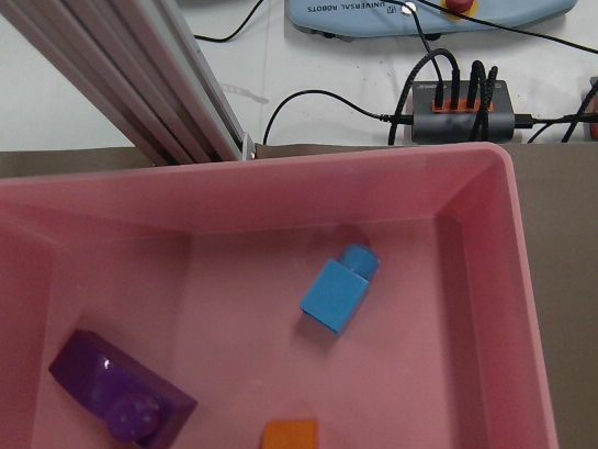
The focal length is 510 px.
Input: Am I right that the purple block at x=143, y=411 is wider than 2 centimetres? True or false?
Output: true
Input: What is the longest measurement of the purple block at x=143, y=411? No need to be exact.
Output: about 9 centimetres
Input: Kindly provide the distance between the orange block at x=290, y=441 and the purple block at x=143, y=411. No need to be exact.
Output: about 9 centimetres
